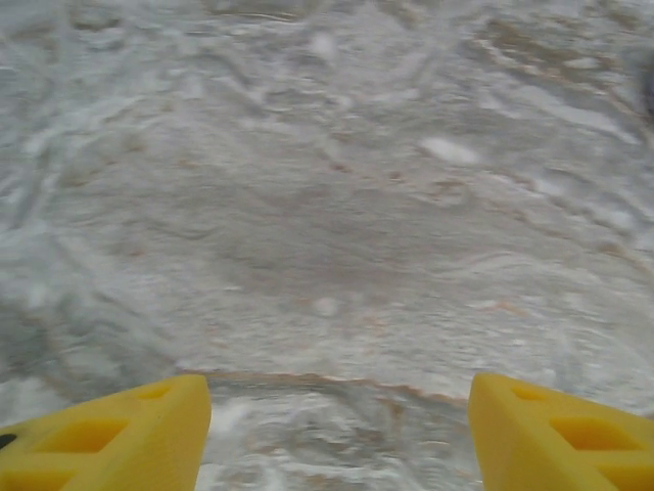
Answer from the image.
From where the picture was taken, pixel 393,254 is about 8.7 in away.
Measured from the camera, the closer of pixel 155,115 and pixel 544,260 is pixel 544,260.
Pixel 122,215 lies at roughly 9.8 in from the camera.
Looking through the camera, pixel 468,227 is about 8.6 in away.
